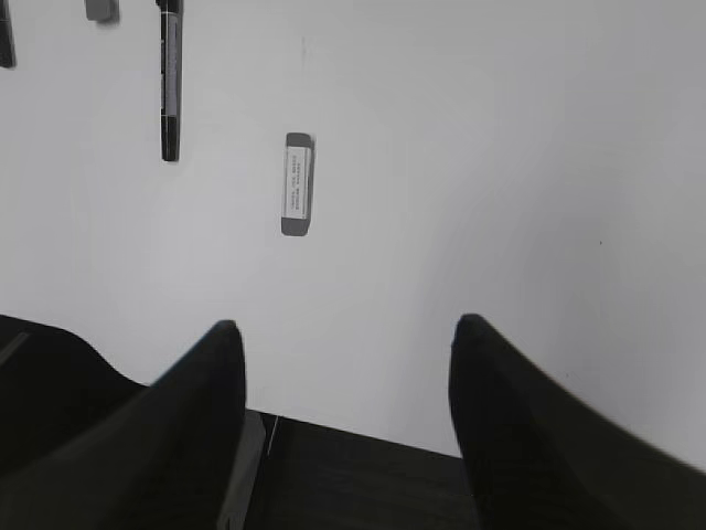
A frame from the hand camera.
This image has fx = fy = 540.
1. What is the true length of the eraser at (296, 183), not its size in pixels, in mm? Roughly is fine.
66
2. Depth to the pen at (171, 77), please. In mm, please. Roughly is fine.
339
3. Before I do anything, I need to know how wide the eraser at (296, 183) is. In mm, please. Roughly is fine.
18
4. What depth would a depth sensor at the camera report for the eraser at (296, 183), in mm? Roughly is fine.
340
